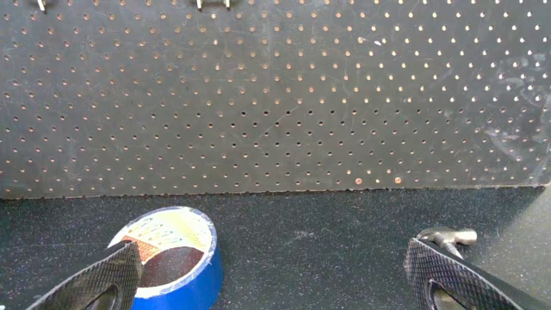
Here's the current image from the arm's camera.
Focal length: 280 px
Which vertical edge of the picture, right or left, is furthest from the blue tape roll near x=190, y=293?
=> right
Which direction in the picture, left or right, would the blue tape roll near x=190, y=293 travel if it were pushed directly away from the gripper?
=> left
